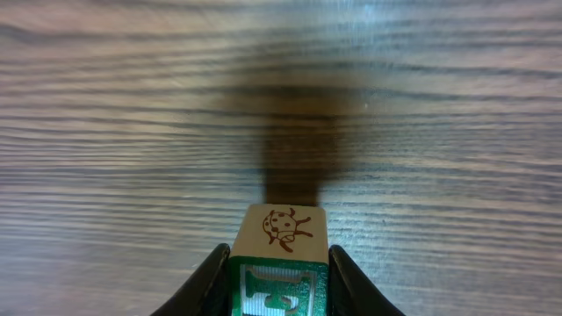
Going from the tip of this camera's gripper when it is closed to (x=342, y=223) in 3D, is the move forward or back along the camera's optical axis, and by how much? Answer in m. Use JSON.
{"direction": "forward", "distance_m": 0.031}

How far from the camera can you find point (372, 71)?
4.20 inches

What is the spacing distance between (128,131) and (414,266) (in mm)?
141

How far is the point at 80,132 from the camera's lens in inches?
5.14

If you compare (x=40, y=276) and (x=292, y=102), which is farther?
(x=40, y=276)

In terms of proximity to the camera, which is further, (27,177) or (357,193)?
(27,177)

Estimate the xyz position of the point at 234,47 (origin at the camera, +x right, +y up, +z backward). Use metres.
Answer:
(-0.017, 0.043, -0.111)

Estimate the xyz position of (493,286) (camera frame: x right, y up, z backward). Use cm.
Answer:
(9.5, -5.7, -12.4)

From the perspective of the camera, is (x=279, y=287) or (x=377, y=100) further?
(x=377, y=100)

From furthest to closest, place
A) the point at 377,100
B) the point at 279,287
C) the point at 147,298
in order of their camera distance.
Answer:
the point at 147,298 → the point at 377,100 → the point at 279,287

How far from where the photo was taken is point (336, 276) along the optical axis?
77 millimetres

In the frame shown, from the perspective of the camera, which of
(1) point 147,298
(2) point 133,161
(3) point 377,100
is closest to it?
(3) point 377,100

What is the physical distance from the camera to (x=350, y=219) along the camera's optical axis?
0.408ft

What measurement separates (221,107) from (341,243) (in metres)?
0.080

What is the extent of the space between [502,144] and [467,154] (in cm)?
1.3

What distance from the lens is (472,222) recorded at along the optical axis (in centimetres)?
11.7

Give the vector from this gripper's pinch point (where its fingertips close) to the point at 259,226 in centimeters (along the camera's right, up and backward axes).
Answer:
(-0.6, 1.1, -0.3)

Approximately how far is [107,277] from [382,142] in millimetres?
157

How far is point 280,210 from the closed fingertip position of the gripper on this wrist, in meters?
0.019

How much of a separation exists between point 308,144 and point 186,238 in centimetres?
7.6

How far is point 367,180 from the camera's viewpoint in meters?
0.118

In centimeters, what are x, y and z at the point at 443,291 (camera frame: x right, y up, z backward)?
(7.5, -6.1, -12.8)

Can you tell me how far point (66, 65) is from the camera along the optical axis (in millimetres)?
123

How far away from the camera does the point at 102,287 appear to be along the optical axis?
156mm

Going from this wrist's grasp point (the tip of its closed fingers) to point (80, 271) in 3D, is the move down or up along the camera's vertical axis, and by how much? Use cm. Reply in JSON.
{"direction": "down", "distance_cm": 2.8}

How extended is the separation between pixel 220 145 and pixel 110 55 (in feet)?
0.195

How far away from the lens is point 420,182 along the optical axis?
116mm
